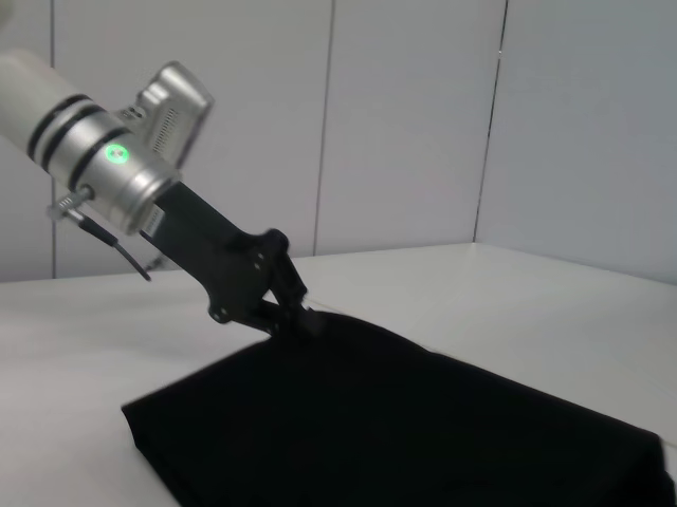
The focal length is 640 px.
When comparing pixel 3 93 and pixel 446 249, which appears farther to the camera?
pixel 446 249

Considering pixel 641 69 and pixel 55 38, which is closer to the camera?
pixel 55 38

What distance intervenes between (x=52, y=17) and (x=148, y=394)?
0.532m

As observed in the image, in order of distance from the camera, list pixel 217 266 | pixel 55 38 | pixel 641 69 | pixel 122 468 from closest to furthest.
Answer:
pixel 122 468 < pixel 217 266 < pixel 55 38 < pixel 641 69

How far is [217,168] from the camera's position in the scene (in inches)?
36.97

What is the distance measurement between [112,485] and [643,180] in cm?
96.8

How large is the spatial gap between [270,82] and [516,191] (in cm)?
54.6

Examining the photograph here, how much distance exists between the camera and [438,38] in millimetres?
1144

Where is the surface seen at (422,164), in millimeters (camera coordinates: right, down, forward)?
(144, -169, 1189)

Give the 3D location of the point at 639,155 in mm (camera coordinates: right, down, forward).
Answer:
(483, -163, 1061)

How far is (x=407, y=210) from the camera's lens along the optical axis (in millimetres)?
1193

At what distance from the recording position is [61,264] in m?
0.836

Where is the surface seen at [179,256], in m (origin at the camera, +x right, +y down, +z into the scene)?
(-0.120, 0.001, 0.466)

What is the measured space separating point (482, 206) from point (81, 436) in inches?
40.71

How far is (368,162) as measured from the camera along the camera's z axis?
3.643ft

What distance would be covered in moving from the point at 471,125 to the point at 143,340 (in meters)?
0.848

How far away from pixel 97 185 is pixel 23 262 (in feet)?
1.391

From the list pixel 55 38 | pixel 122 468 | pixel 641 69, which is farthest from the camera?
pixel 641 69

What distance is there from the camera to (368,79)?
3.516ft

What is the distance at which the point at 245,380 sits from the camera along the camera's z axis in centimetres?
47.6

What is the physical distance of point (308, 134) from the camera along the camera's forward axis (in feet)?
3.353

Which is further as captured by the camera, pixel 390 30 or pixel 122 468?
pixel 390 30

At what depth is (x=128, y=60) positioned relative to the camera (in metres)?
0.831
